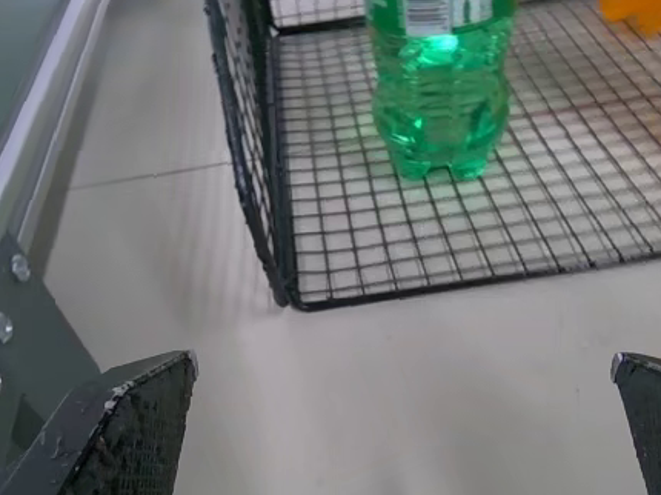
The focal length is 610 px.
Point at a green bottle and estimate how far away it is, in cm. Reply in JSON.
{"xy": [440, 8], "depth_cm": 22.6}
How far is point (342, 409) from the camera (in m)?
0.207
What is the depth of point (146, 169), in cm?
32.4
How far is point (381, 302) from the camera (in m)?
0.240
